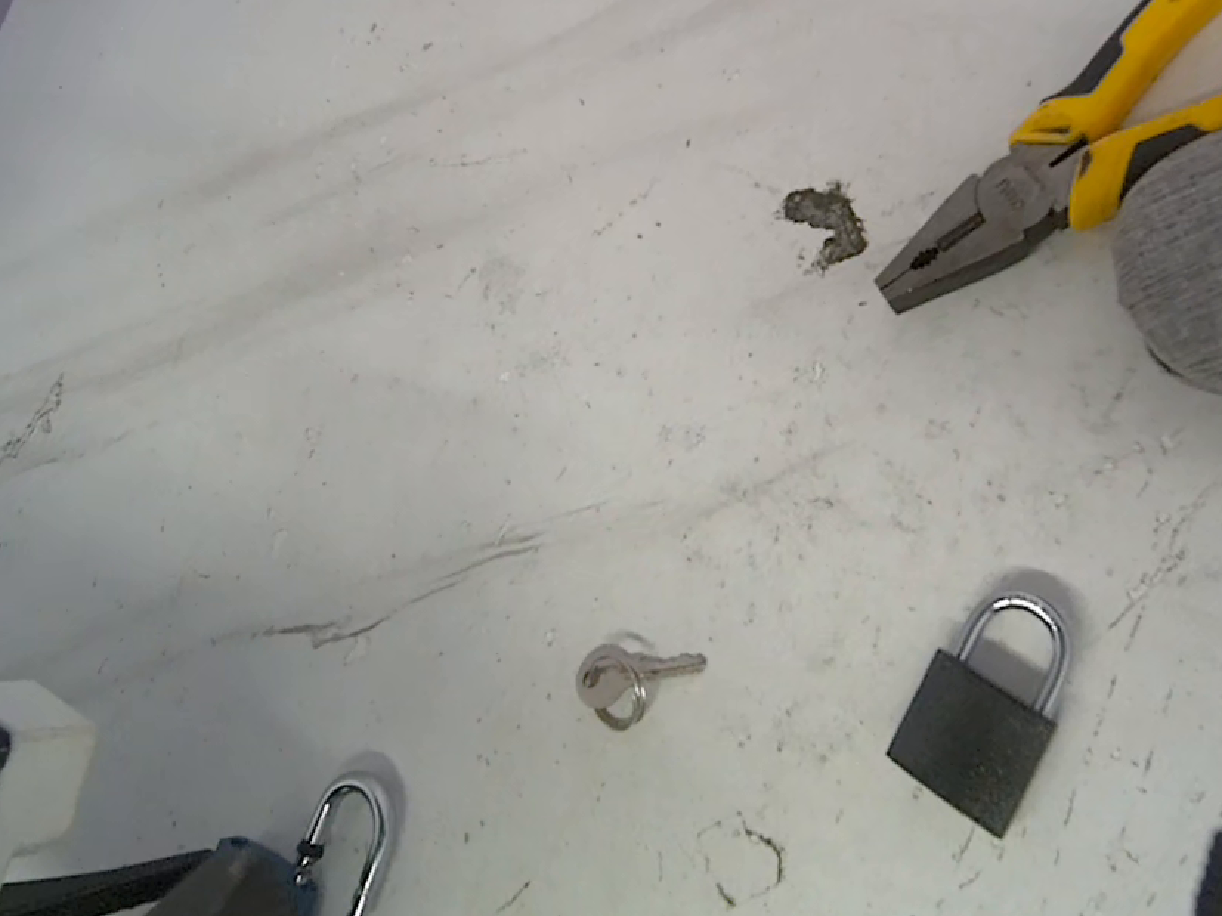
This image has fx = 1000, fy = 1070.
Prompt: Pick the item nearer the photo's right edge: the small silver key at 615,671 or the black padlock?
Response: the black padlock

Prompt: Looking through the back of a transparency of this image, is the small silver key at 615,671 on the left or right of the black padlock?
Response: right

